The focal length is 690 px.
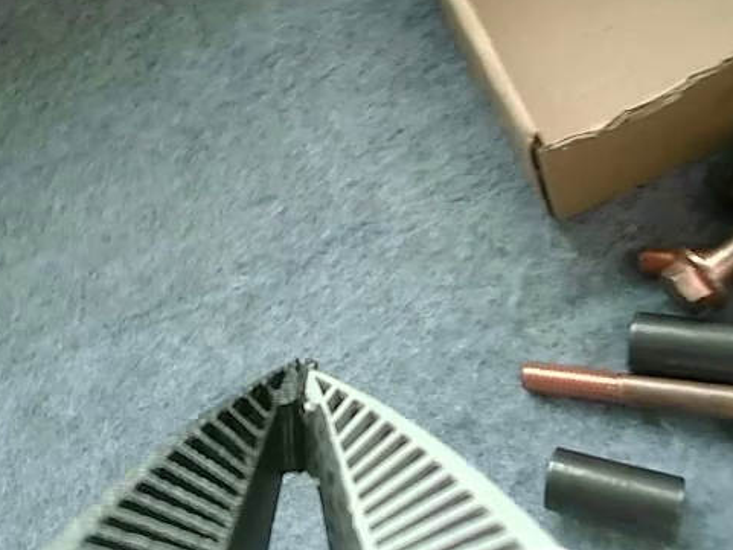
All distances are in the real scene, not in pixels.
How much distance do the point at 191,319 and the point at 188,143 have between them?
0.090 metres

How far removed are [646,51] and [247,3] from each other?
19.3 cm

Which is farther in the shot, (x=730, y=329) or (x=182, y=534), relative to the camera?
(x=730, y=329)

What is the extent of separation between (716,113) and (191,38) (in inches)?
9.93

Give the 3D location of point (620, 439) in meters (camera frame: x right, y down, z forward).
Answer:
(0.074, 0.048, 0.205)

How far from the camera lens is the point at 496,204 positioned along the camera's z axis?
24.7 cm

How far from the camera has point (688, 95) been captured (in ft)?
0.609

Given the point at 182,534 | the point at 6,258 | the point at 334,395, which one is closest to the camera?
the point at 182,534

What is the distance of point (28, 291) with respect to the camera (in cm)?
32.7

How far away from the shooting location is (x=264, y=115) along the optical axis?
1.013 ft

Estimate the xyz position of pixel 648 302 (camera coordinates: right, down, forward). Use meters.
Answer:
(0.087, 0.008, 0.216)

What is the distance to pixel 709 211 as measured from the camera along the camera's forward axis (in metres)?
0.219

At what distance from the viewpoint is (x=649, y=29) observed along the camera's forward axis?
24.7cm

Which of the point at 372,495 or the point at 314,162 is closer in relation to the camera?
the point at 372,495

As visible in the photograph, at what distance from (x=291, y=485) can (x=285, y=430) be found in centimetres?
13.0

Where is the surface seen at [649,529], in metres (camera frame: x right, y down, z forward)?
(0.074, 0.066, 0.183)

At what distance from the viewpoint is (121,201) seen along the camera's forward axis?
1.065 ft

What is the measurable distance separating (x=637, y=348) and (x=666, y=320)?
11mm

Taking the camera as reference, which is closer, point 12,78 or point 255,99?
point 255,99

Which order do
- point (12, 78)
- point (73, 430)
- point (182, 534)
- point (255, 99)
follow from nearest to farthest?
1. point (182, 534)
2. point (73, 430)
3. point (255, 99)
4. point (12, 78)

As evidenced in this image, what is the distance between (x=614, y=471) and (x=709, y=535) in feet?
0.098

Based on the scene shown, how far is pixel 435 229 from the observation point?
25.4 cm

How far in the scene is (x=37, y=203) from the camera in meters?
0.349
